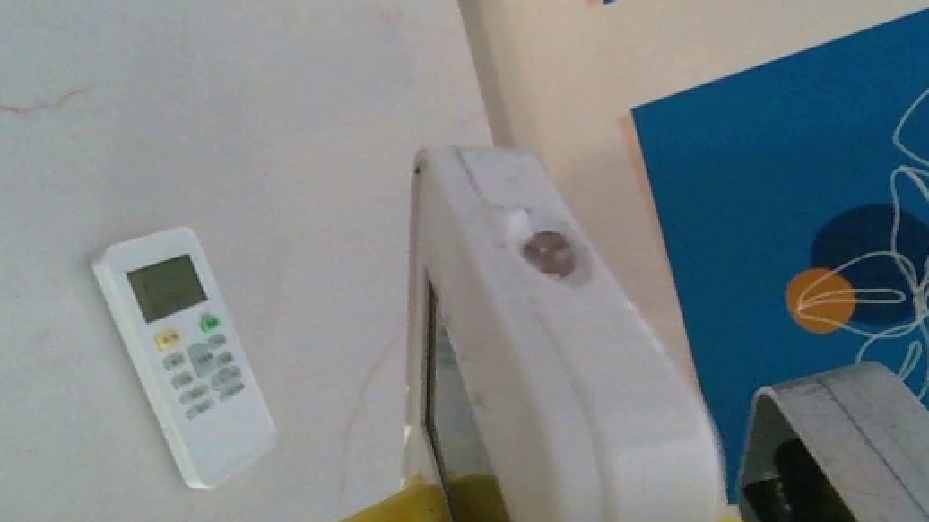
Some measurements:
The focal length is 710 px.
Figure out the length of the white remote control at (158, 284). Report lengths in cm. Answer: close to 13 centimeters
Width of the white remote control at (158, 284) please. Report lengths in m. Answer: 0.05 meters wide.
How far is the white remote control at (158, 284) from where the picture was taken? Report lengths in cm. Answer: It's 35 centimeters away.
